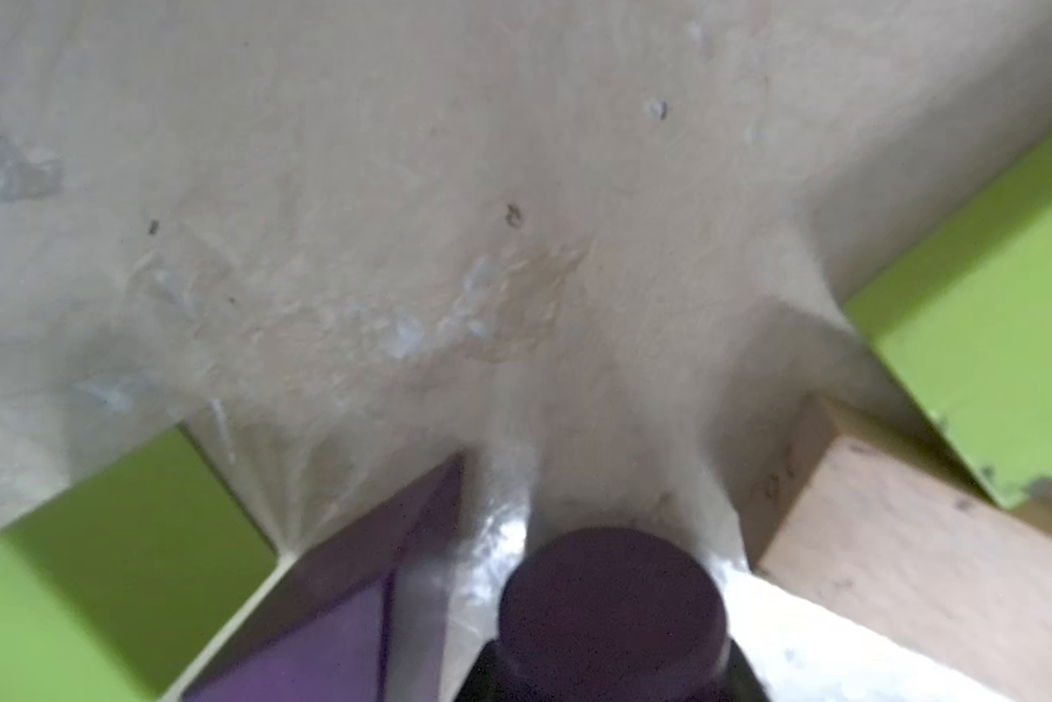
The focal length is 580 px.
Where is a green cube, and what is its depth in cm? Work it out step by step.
Position in the image: (56, 628)
Endpoints: (29, 513), (156, 701)
Span in pixels = sqrt((156 - 29)**2 + (701 - 513)**2) = 227 px
Real span ~ 2.9 cm
Depth = focal length * real span / span in pixels = 580 * 2.9 / 227 = 7.4 cm
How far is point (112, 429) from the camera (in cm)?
10.3
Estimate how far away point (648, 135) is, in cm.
8.1
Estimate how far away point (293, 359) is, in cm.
9.6
